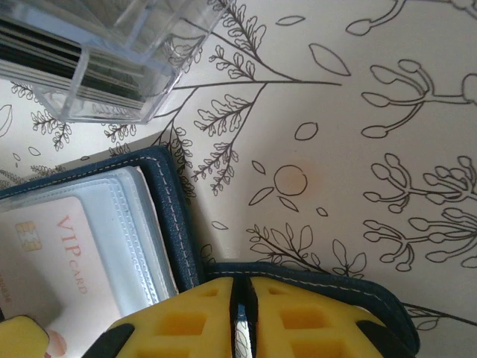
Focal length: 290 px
Going by the image alone, is the open card holder at x=175, y=224 on the right or the left of the pink VIP card at x=63, y=254? Answer in JSON. Answer: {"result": "right"}
In the camera frame, which vertical direction should the end effector take to avoid the open card holder at x=175, y=224: down or up? Answer in JSON. Answer: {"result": "down"}
